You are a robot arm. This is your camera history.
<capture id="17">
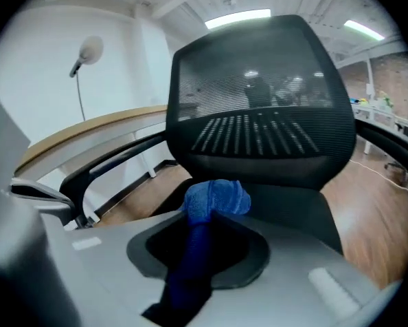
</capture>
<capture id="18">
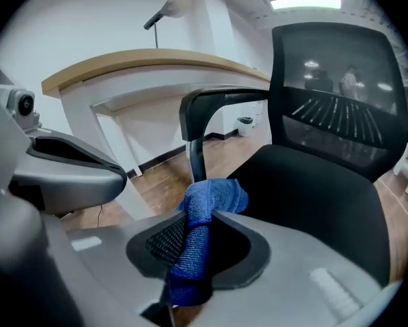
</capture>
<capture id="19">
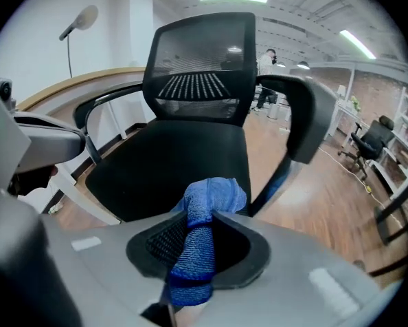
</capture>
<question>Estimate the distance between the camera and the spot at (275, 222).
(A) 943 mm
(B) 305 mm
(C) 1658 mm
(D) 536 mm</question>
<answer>D</answer>
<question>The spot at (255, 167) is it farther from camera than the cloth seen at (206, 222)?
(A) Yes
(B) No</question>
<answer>A</answer>
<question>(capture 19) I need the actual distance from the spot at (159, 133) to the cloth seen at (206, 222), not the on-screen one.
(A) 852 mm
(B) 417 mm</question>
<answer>B</answer>
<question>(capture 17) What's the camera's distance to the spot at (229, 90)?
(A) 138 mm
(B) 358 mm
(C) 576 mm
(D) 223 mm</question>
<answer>D</answer>
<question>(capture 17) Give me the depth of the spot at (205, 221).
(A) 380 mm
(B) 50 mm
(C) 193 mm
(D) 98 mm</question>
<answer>D</answer>
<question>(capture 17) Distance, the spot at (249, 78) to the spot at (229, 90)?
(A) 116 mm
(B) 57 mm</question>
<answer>B</answer>
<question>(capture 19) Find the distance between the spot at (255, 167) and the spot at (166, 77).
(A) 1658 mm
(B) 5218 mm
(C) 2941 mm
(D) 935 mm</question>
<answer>D</answer>
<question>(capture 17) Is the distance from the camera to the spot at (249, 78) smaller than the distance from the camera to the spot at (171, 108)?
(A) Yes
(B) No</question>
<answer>A</answer>
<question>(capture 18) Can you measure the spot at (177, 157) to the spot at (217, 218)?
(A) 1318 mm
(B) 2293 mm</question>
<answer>A</answer>
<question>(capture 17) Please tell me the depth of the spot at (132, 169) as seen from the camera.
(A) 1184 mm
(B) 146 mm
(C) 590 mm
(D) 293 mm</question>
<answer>A</answer>
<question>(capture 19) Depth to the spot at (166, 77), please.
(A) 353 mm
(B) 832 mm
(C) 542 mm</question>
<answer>A</answer>
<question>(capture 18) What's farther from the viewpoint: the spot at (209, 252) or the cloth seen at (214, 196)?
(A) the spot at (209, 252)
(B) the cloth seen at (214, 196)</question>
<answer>B</answer>
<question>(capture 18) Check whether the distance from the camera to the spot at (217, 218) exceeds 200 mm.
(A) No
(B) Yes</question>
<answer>A</answer>
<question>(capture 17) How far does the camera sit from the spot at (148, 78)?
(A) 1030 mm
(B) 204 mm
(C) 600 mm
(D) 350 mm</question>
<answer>A</answer>
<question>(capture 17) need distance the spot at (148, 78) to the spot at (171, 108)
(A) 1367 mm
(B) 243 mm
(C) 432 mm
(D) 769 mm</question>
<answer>A</answer>
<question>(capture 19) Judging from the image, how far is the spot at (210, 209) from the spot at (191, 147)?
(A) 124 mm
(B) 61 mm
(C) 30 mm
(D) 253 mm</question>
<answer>D</answer>
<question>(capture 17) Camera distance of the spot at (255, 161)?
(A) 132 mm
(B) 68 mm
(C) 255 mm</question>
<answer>C</answer>
